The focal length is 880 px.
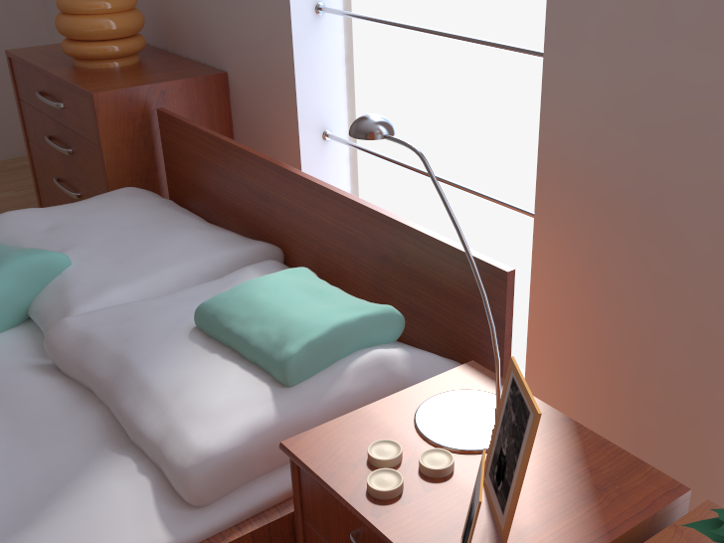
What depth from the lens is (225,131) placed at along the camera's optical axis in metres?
2.74

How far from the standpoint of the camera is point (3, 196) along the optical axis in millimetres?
3613

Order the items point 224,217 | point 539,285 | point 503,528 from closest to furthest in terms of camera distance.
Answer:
point 503,528
point 539,285
point 224,217

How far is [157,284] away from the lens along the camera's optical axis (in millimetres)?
1934

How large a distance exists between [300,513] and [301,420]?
0.53ft

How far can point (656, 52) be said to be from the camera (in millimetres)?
1414

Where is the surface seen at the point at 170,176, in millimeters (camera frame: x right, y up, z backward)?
(-552, 273, -2598)

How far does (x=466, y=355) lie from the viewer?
1.63m

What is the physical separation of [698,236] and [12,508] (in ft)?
3.86

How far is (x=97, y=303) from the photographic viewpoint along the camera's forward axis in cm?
184

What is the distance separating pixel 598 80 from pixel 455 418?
653 mm

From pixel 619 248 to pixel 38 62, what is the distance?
2.07 metres

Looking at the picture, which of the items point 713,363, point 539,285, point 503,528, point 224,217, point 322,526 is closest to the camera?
point 503,528

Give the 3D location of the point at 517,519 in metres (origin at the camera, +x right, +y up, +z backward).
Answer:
(0.20, -0.32, -1.11)

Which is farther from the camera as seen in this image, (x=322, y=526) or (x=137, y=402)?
(x=137, y=402)

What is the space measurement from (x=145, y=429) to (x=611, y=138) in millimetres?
931

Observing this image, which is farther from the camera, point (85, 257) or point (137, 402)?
point (85, 257)

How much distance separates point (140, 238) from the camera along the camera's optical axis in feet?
6.97

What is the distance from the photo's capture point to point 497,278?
4.92 feet

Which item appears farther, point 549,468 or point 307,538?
point 307,538

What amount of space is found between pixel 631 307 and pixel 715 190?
30cm

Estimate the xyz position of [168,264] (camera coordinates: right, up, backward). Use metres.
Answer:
(-0.43, 0.02, -1.99)

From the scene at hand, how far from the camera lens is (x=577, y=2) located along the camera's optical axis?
1.52 m
